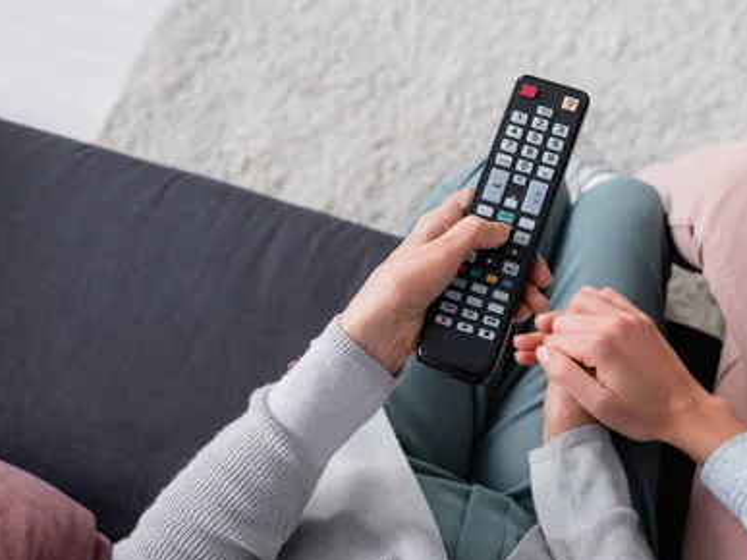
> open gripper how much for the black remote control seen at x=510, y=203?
~0.048 m
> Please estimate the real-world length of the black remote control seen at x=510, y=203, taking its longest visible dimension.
~0.205 m
